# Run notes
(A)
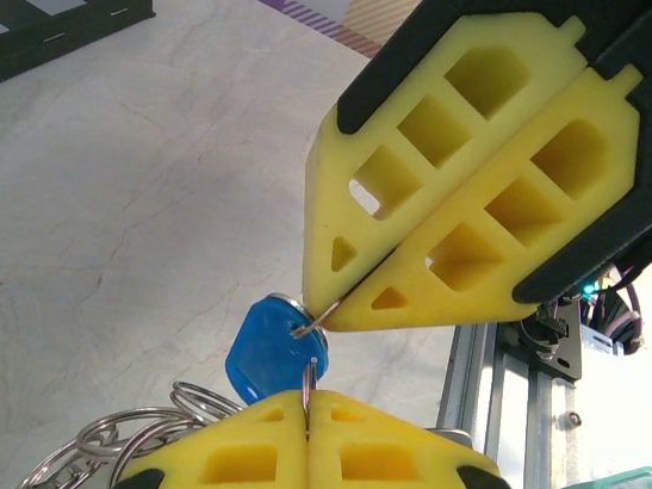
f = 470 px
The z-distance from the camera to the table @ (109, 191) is 33.2 cm.
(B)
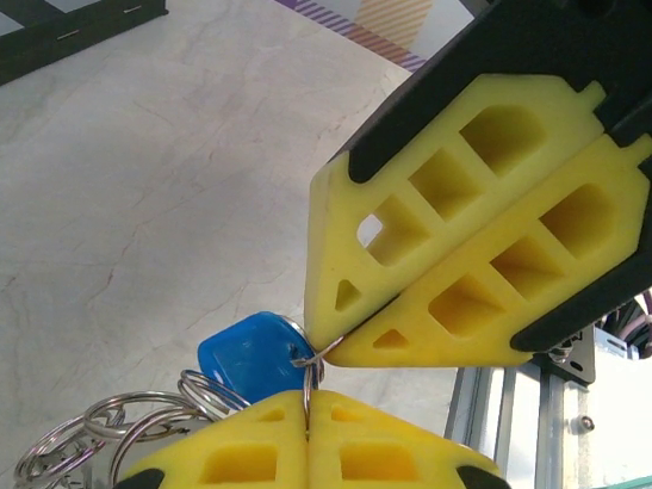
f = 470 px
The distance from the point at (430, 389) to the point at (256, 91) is 32.0 cm.
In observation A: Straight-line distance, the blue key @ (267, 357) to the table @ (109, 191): 27.3 cm.
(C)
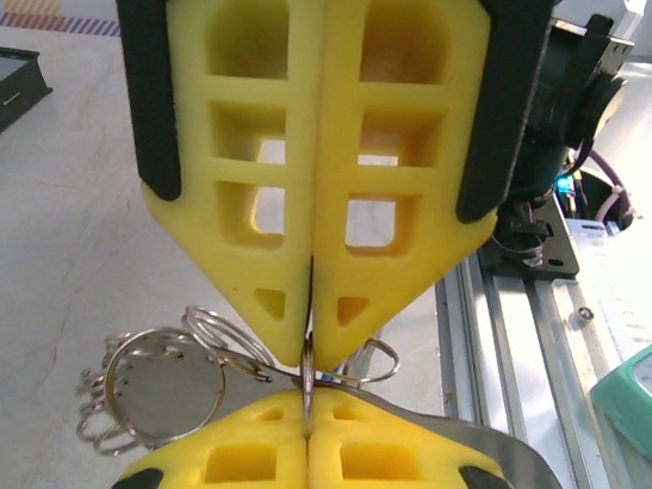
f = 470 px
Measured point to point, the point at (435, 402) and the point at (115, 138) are 36.3 cm apart.
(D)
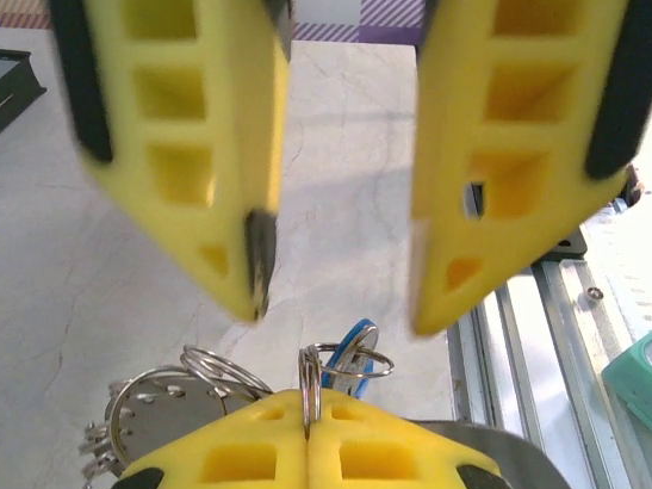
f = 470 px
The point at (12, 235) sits 34.2 cm from the camera.
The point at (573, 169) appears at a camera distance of 6.3 cm.
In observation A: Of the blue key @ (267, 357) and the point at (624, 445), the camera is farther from the point at (624, 445).
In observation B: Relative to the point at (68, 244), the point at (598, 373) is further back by 8.9 cm.
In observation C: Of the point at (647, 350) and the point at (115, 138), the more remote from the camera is the point at (115, 138).
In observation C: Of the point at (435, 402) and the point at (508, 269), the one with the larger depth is the point at (508, 269).
